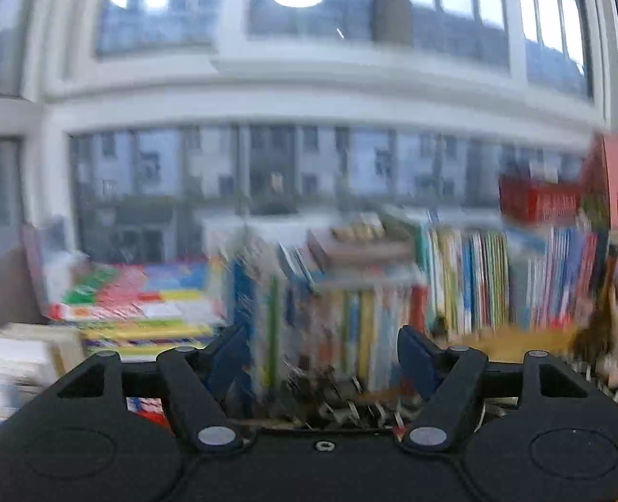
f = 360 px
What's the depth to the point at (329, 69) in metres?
0.609
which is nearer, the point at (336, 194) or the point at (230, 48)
point at (230, 48)
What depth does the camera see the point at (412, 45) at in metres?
0.628
